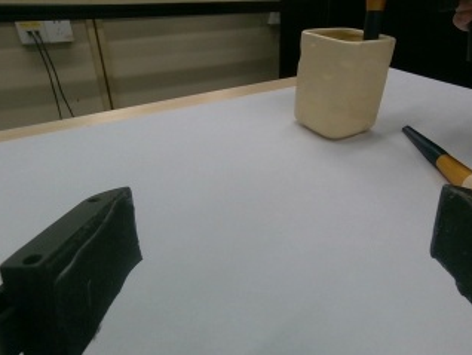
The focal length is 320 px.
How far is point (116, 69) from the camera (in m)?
1.390
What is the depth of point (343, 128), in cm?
36.1
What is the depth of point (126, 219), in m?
0.088
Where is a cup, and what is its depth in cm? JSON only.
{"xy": [342, 70], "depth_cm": 32.6}
